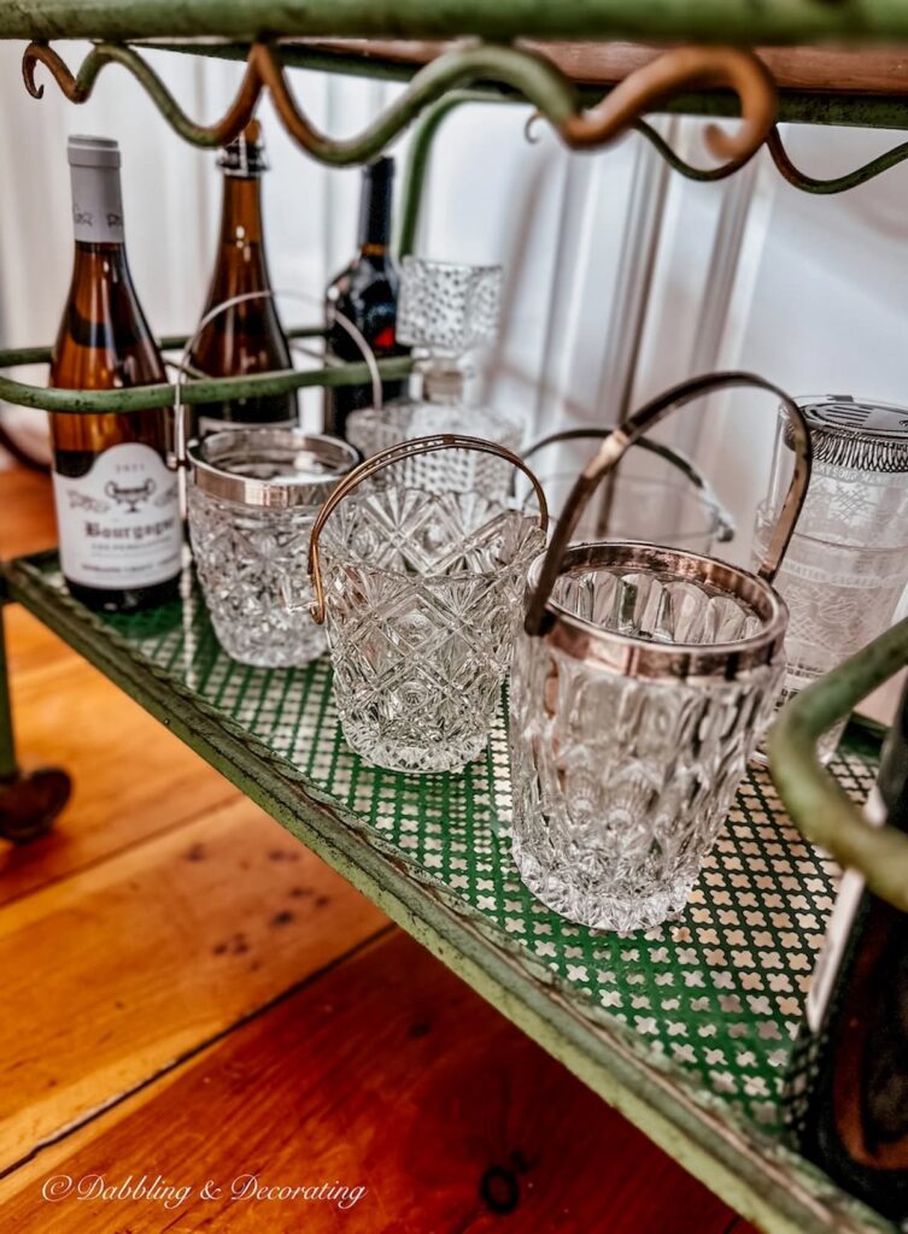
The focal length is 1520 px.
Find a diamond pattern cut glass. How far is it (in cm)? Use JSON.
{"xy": [421, 612], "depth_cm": 69.4}
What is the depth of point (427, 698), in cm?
71.9
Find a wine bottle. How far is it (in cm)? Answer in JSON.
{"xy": [110, 445], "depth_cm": 87.6}
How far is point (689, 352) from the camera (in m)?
0.978
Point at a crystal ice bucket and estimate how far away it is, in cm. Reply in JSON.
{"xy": [639, 700], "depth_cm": 57.9}
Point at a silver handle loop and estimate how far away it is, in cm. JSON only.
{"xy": [633, 434], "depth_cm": 54.4}
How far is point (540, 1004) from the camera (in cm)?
59.3
